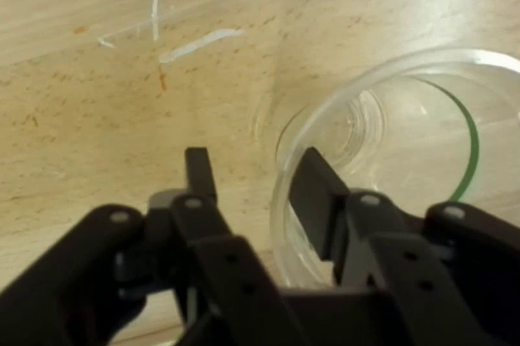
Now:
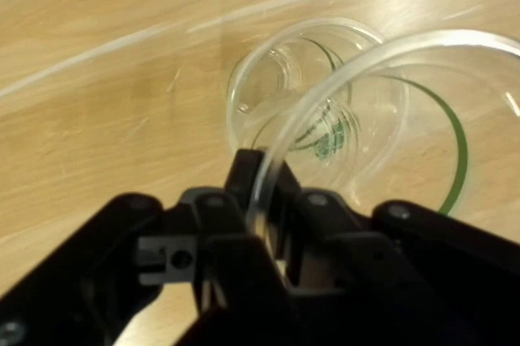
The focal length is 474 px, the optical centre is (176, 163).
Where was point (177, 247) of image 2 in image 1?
on the gripper
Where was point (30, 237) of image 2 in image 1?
out of view
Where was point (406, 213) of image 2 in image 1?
on the gripper
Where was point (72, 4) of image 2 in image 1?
out of view
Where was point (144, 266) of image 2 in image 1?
on the gripper
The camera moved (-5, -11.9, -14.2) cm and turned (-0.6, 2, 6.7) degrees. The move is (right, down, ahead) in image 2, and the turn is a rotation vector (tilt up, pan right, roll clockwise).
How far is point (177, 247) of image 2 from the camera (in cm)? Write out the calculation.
Same point in image 1: it moves with the camera, so can't triangulate
Depth by eye ≈ 11.8 cm
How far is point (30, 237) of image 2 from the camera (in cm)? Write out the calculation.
Same point in image 1: out of view, so can't triangulate
Depth by eye ≈ 35.0 cm
